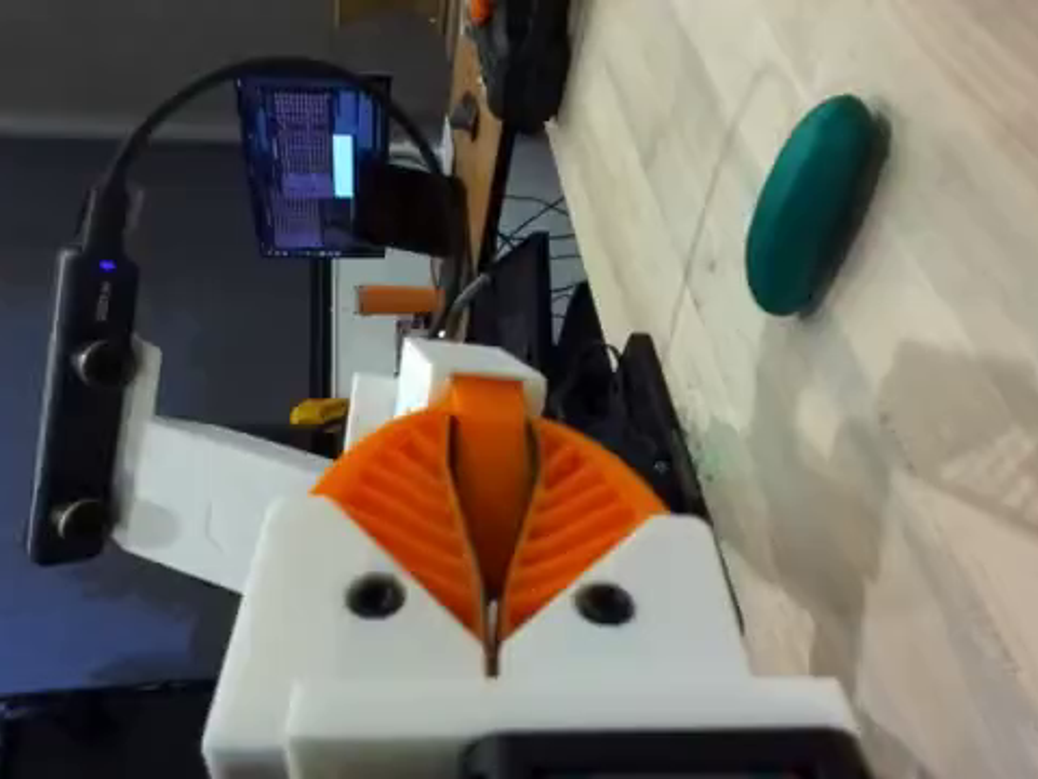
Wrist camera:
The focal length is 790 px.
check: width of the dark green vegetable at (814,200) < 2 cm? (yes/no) no
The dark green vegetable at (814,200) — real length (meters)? My estimate is 0.087 m.
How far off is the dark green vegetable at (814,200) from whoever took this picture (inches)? Maybe 11.7 in.
